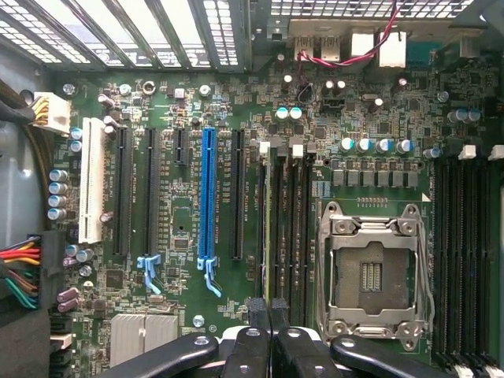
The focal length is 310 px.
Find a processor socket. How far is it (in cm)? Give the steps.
Location: (374, 272)
Edges: (373, 337), (374, 216)
Span in pixels = √((374 − 373)² + (337 − 216)²) = 121 px
Physical span ≈ 8.4 cm
Distance from the camera = focal length × physical span / span in pixels = 310 × 8.4 / 121 = 21.5 cm
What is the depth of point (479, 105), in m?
0.222
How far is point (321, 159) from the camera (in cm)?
22.3
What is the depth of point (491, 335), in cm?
21.6
